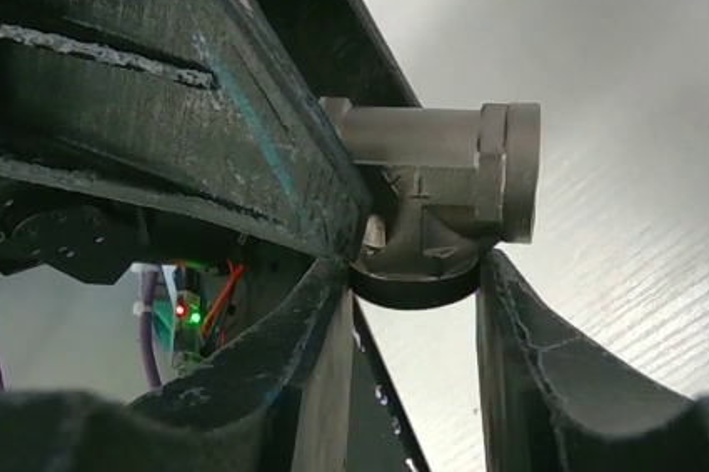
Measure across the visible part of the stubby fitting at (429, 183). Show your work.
Real size ≈ 3.5 cm
Edge pixels: (426, 306), (431, 110)
Apparent size = √((431 − 426)² + (306 − 110)²) = 196 px
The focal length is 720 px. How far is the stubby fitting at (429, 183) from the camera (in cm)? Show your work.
Distance = focal length × real size / apparent size = 720 × 3.5 / 196 = 12.9 cm
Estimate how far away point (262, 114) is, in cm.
11.7
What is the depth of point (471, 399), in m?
0.283
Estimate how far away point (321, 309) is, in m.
0.106
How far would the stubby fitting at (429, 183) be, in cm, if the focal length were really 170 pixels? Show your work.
Distance = focal length × real size / apparent size = 170 × 3.5 / 196 = 3.0 cm
